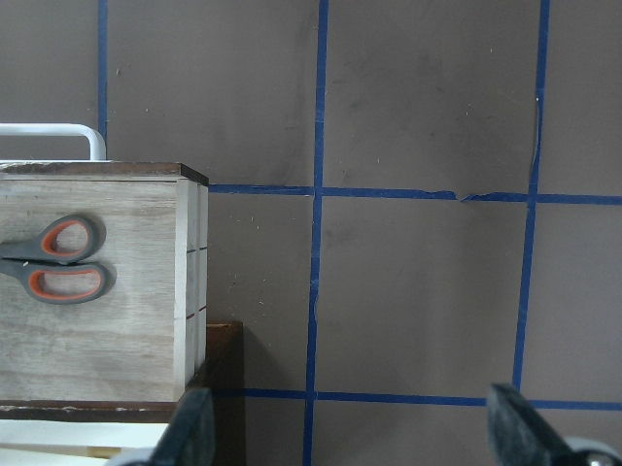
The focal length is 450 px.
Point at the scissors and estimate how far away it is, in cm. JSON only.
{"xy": [42, 261], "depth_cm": 39.3}
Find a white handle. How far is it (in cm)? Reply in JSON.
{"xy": [7, 128], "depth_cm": 37.5}
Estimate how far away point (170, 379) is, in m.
0.398
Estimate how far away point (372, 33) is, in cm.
48.9
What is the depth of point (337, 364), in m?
0.527
